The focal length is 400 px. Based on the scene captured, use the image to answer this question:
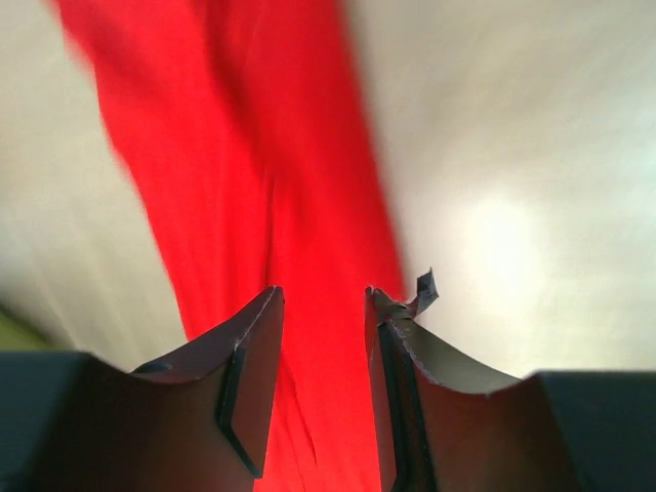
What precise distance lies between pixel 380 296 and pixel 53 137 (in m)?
0.366

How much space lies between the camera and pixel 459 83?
20.2 centimetres

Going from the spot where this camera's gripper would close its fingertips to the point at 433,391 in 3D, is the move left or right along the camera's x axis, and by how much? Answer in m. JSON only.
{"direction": "right", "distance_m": 0.018}

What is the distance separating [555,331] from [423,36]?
0.593ft

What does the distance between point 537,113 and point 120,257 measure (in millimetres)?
369

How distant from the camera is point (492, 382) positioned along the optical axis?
0.129 feet

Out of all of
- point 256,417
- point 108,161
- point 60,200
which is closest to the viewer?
point 256,417

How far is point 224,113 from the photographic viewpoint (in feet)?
0.854

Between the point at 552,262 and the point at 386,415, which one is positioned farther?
the point at 552,262

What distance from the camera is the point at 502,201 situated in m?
0.217

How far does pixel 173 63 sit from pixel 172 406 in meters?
0.270

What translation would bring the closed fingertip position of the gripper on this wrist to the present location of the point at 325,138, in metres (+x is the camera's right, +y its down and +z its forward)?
(0.000, -0.081, 0.089)

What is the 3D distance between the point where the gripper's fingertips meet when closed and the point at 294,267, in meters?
0.141

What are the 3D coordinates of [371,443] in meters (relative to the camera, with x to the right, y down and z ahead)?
(0.035, 0.167, 0.336)

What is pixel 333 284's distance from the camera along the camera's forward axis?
0.282 metres

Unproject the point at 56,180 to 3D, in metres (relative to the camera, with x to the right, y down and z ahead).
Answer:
(-0.262, -0.062, 0.381)

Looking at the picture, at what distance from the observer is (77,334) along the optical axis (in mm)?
491

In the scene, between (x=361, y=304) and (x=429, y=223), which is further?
(x=361, y=304)

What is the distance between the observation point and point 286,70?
22.8cm

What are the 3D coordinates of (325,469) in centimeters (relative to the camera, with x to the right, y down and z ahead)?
(-0.4, 20.9, 37.2)

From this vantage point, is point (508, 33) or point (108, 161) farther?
point (108, 161)

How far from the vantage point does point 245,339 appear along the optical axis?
0.297 ft

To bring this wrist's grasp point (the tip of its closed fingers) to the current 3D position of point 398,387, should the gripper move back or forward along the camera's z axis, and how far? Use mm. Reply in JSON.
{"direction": "back", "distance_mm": 66}

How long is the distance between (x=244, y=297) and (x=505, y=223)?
200mm

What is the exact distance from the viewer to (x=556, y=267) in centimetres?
21.9

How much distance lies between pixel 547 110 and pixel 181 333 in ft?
1.172

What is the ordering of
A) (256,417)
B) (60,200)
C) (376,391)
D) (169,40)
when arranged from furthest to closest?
(60,200) > (169,40) > (376,391) > (256,417)
